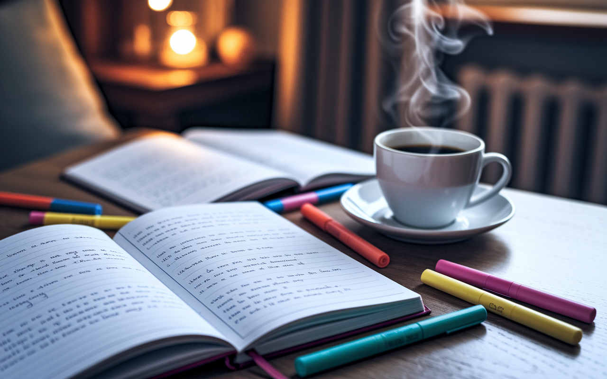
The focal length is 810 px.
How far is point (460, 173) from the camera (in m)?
0.601
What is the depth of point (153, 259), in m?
0.560
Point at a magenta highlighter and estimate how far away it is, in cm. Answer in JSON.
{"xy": [516, 291], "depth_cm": 53.0}
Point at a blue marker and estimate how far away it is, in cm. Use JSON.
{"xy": [388, 339], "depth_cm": 47.5}
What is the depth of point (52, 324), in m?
0.464
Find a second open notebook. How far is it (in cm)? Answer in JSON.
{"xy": [216, 166], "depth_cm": 76.0}
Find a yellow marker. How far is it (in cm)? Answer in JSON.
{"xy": [504, 307], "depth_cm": 51.3}
